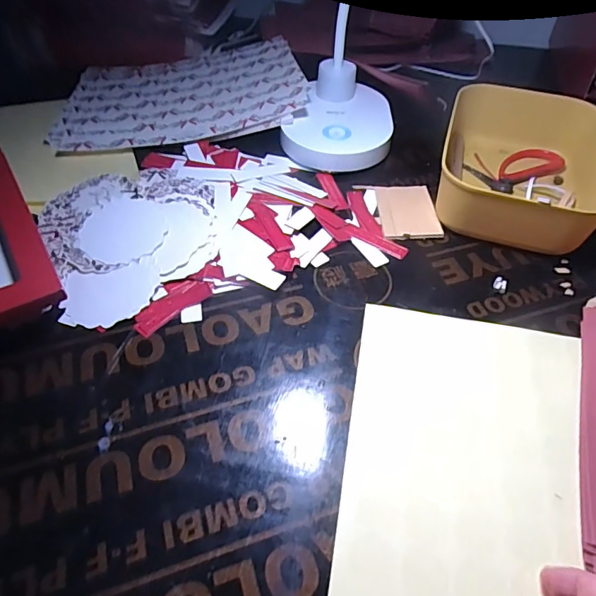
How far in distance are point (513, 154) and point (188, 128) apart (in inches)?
13.64

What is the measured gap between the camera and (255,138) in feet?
1.60

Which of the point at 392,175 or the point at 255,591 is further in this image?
the point at 392,175

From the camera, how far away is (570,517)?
0.25 meters

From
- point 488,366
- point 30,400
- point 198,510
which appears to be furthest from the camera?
point 488,366

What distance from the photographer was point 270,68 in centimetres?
55.8

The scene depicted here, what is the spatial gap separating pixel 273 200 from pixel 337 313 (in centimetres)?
14.1

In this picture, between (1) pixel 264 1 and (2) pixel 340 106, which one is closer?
(2) pixel 340 106

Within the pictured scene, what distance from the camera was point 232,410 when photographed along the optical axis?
295mm

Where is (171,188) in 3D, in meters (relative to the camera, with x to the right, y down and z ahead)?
(-0.119, -0.103, 0.432)

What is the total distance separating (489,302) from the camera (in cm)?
35.7

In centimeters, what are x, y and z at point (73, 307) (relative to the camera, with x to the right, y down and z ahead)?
(-17.0, 0.7, 34.9)

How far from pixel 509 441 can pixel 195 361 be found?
211mm

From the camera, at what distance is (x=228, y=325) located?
1.115ft

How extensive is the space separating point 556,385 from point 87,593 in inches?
12.07

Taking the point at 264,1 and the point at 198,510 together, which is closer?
the point at 198,510

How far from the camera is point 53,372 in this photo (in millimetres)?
309

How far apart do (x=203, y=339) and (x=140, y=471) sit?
98mm

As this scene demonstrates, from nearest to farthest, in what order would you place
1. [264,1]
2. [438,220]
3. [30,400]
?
[30,400] < [438,220] < [264,1]

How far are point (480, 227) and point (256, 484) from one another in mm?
266

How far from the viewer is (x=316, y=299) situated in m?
0.36

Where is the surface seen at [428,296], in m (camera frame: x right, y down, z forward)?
(0.103, -0.001, 0.361)

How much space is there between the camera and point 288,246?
386 mm
